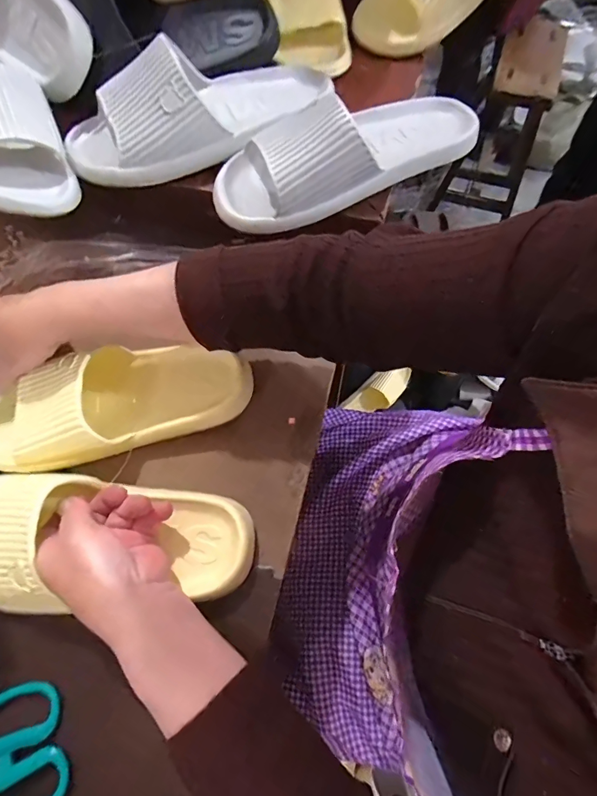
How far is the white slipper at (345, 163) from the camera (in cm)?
38.3
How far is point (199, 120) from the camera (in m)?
0.37
